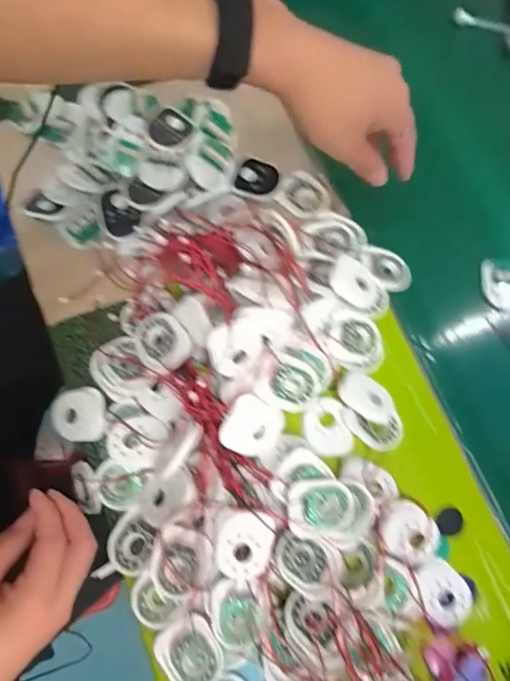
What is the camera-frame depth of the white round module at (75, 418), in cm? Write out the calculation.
Opposite edges: (50, 414), (107, 414)
Physical size across the view ≈ 5.4 cm
Size in pixels = 107 − 50 = 57 px
Focal length ≈ 440 px
Depth = focal length × physical size / size in pixels = 440 × 5.4 / 57 = 41.7 cm
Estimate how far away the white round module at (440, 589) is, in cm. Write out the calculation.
Opposite edges: (428, 561), (460, 625)
Physical size across the view ≈ 6.4 cm
Size in pixels = √((460 − 428)² + (625 − 561)²) = 72 px
Depth = focal length × physical size / size in pixels = 440 × 6.4 / 72 = 39.1 cm
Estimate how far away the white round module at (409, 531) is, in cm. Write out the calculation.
Opposite edges: (385, 507), (433, 556)
Physical size across the view ≈ 6.2 cm
Size in pixels = √((433 − 385)² + (556 − 507)²) = 69 px
Depth = focal length × physical size / size in pixels = 440 × 6.2 / 69 = 39.5 cm
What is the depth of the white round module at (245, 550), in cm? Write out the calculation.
Opposite edges: (245, 510), (245, 581)
Physical size across the view ≈ 5.9 cm
Size in pixels = 581 − 510 = 71 px
Depth = focal length × physical size / size in pixels = 440 × 5.9 / 71 = 36.6 cm
